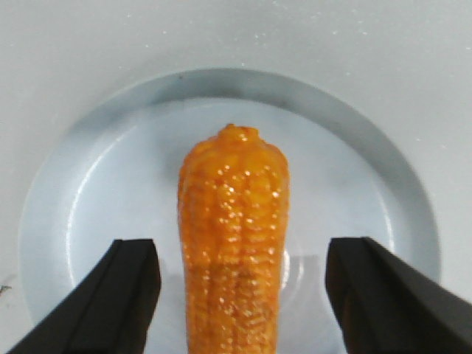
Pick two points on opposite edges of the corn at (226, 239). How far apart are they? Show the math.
Actual span ~ 3.9 cm
Endpoints: (181, 239), (284, 239)
Apparent span = 284 - 181 = 103 px
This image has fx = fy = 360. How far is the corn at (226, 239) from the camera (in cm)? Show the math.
Distance from the camera = focal length * actual span / apparent span = 360 * 3.9 / 103 = 13.6 cm
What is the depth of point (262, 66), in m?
0.161
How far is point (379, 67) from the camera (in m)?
0.158
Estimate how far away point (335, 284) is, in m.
0.104
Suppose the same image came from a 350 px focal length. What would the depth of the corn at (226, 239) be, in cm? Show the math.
Distance from the camera = focal length * actual span / apparent span = 350 * 3.9 / 103 = 13.3 cm
